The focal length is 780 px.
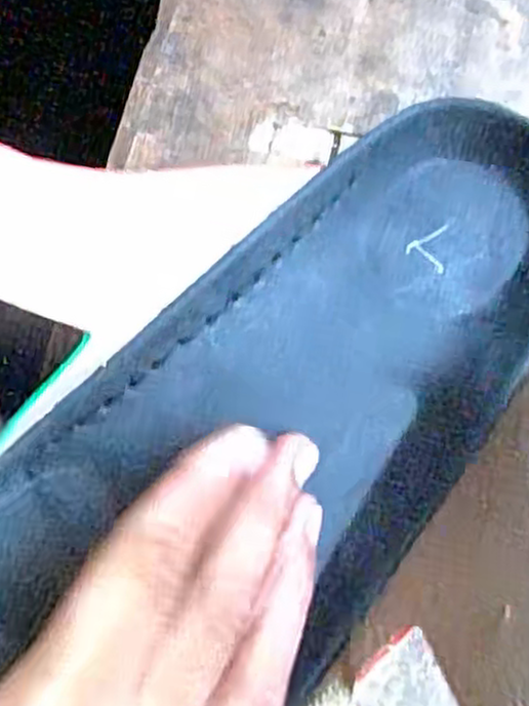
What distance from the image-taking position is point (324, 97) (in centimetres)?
26.4

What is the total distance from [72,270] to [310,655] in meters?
0.112

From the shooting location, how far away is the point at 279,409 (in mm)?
231

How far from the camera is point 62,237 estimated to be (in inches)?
7.12

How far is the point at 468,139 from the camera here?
0.766ft

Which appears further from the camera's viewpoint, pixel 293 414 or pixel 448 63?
pixel 448 63

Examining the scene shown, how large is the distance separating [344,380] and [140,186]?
0.283 feet

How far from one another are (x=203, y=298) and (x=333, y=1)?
131 mm

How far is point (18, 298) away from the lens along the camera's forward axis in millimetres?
182

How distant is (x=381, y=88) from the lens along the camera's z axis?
266 mm

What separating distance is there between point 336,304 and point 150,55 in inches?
4.44

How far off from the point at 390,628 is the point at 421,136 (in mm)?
136

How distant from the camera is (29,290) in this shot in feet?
0.598

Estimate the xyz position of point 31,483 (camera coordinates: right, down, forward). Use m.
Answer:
(-0.065, 0.034, 0.222)

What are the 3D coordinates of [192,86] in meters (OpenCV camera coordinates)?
(-0.026, -0.095, 0.262)

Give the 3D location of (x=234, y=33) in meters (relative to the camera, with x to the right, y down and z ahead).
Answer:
(-0.011, -0.116, 0.268)

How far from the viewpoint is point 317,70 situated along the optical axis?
266mm

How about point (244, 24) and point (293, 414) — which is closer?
point (293, 414)

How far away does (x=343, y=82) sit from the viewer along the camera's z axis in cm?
26.5
